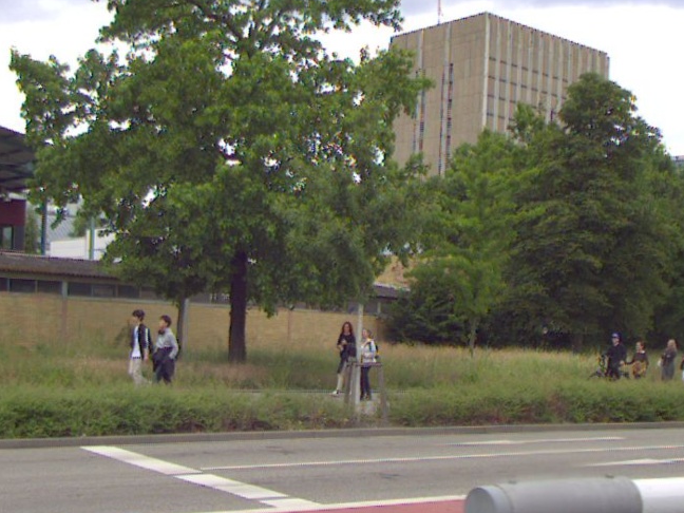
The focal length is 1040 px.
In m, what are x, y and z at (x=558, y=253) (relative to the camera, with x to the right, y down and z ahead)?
(7.95, -0.04, 39.17)

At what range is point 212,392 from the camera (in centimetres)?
1698

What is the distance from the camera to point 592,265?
41.3m

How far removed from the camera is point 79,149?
2692cm

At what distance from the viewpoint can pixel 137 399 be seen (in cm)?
1586

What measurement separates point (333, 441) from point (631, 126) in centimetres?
2872

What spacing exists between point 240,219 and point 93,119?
583 centimetres

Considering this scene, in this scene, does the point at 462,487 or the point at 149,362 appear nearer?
the point at 462,487

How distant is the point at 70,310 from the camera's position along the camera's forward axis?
3626 centimetres

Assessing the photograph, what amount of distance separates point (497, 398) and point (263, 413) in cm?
563

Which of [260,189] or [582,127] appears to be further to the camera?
[582,127]

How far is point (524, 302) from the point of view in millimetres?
42472

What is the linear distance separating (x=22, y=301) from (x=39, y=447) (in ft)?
73.4

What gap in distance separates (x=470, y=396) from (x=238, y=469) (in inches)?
353

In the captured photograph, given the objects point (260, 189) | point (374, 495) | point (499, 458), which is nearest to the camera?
point (374, 495)

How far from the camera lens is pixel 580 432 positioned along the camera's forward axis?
18624mm

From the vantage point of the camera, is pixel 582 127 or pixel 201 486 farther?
pixel 582 127

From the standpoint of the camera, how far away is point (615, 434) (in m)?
18.5

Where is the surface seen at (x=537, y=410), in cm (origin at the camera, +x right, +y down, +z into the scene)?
(397, 304, 2136)

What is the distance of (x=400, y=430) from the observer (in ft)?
58.8

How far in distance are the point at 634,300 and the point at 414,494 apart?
3228 cm

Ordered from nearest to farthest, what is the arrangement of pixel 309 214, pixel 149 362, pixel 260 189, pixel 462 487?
pixel 462 487
pixel 309 214
pixel 149 362
pixel 260 189

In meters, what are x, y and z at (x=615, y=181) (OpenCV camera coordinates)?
(10.17, -2.63, 39.92)
